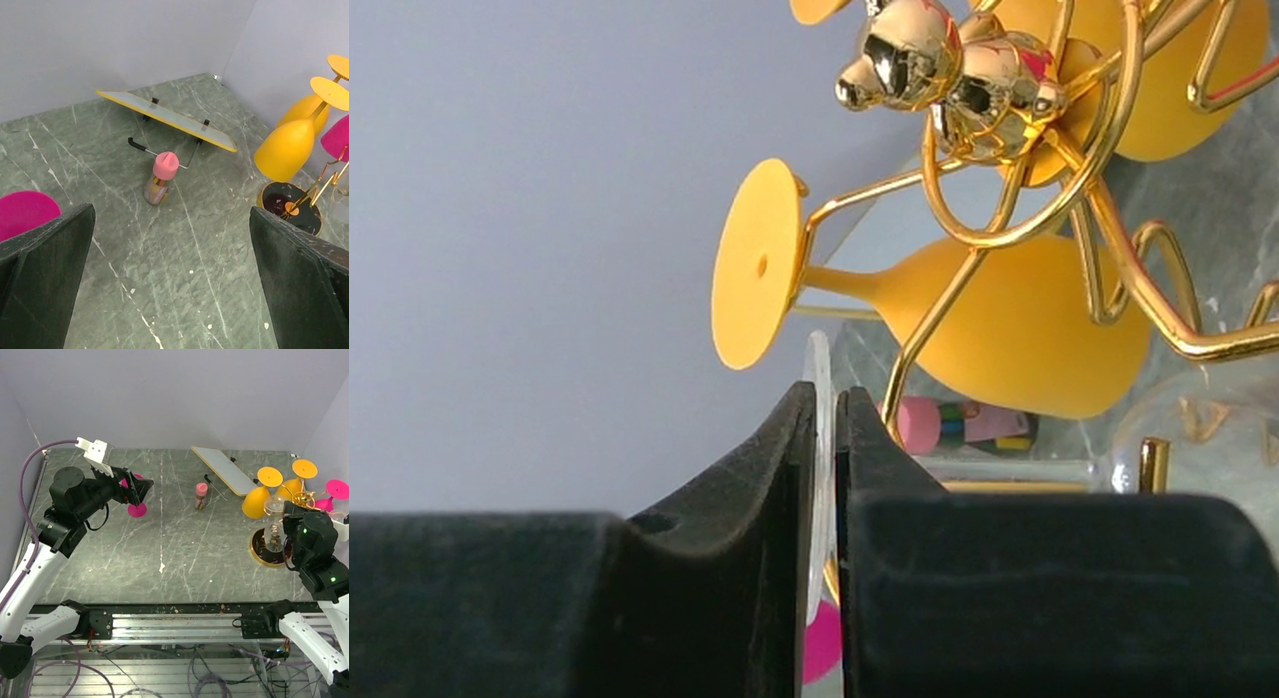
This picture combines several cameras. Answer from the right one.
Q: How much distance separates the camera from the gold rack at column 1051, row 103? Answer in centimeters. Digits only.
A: 13.8
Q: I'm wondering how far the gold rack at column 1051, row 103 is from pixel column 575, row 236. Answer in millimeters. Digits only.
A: 606
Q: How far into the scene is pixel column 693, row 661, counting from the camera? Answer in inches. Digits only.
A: 2.1
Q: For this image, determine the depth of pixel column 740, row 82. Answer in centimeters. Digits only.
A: 61.6
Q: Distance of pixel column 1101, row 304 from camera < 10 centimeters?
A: nope
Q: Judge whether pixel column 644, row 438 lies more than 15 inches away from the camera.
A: yep
